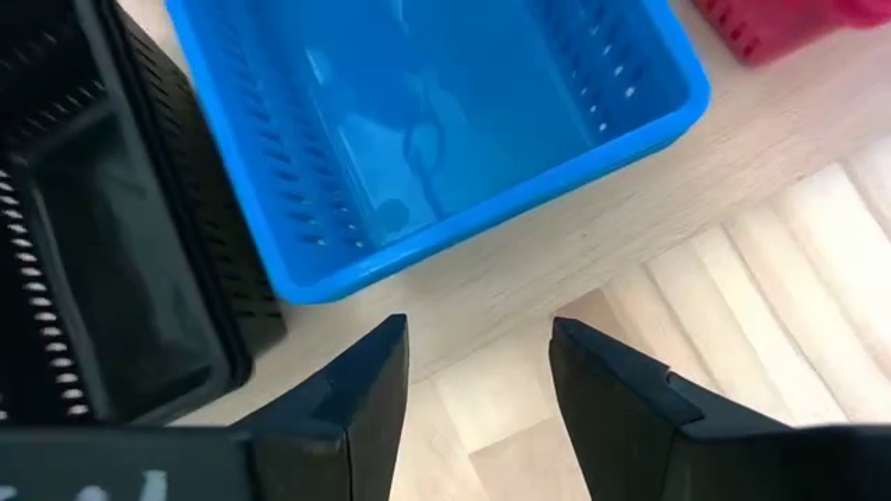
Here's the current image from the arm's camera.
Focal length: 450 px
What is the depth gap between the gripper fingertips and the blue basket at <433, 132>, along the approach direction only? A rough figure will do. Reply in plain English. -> Around 96 mm to go.
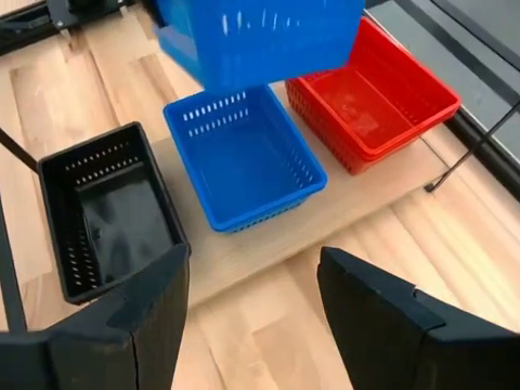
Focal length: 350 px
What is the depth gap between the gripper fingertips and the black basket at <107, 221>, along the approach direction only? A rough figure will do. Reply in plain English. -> Around 257 mm to go.
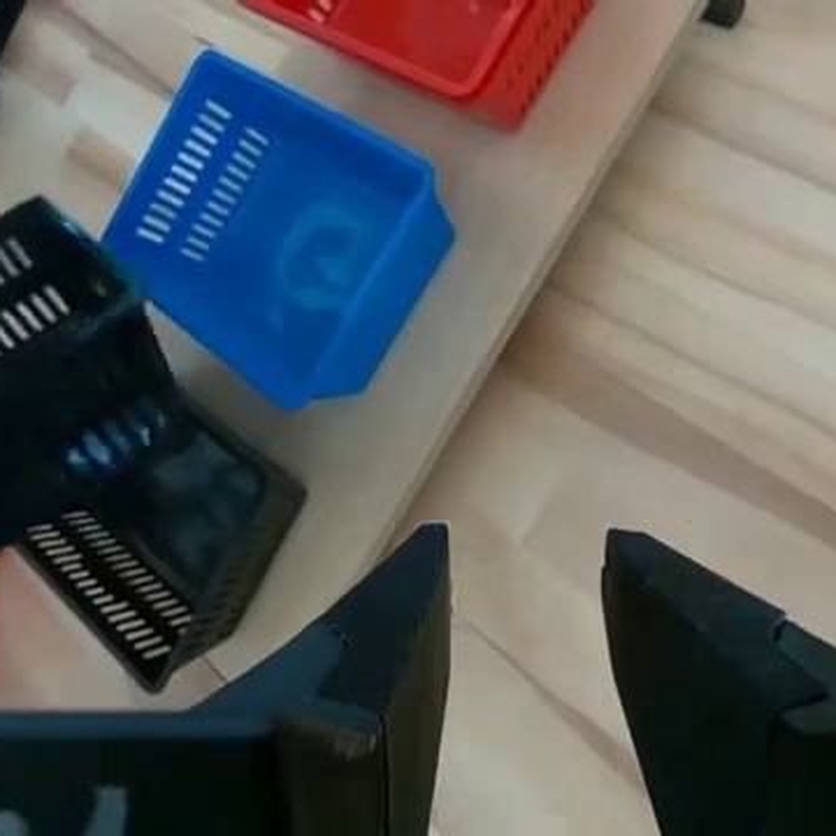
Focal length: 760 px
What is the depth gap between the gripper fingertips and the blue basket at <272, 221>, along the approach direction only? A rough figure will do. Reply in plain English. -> Around 312 mm to go.
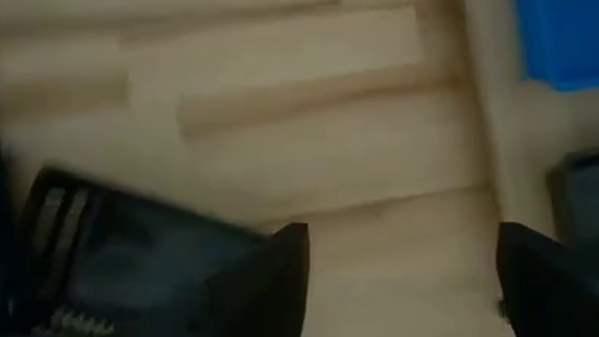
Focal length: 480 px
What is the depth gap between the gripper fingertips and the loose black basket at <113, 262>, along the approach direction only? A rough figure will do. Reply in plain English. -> Around 172 mm to go.
